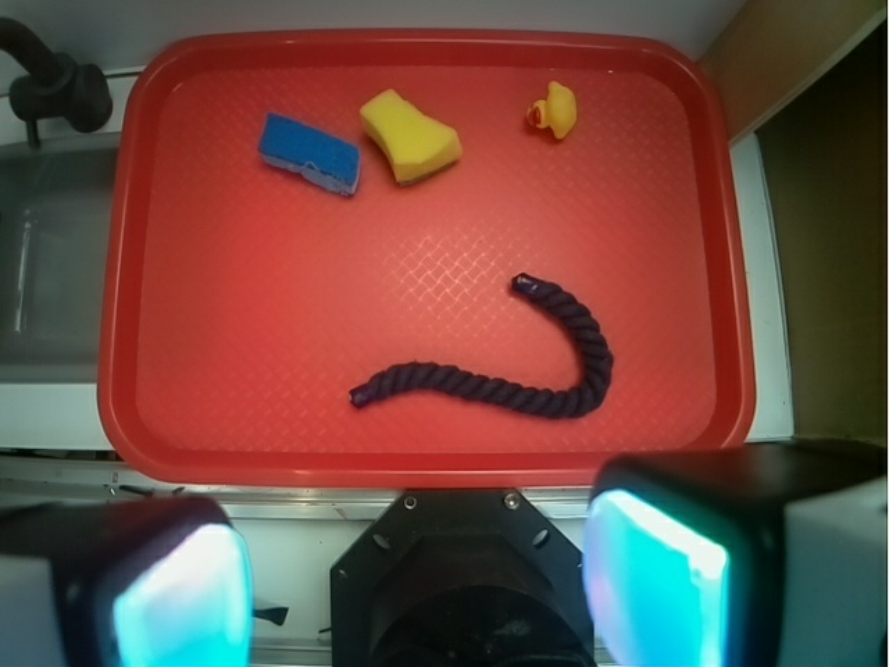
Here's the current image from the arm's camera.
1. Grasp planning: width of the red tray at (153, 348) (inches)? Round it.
16 in.
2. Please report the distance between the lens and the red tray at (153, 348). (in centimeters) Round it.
29 cm.
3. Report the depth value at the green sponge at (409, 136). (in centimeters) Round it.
27 cm.
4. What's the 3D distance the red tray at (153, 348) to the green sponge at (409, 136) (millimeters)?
209 mm.
